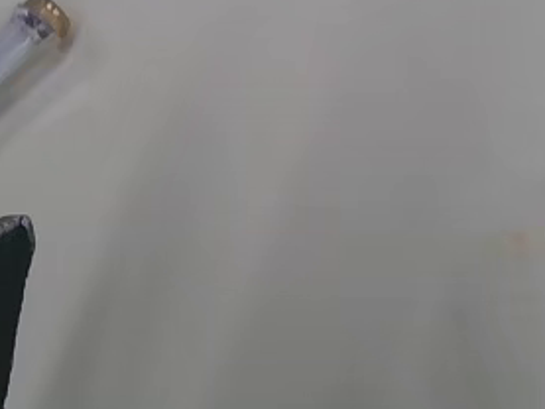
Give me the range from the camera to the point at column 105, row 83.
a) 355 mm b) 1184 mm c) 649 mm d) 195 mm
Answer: d) 195 mm
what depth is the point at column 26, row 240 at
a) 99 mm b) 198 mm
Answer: a) 99 mm
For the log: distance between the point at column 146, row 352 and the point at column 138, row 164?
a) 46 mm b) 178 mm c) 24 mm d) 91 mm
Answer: a) 46 mm
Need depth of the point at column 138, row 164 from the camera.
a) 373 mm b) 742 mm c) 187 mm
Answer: c) 187 mm
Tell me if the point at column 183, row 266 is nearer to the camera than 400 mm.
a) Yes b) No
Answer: a) Yes
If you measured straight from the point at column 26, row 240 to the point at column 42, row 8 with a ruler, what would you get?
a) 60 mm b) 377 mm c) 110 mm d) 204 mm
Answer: c) 110 mm
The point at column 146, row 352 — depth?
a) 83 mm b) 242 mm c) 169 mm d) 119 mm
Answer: c) 169 mm
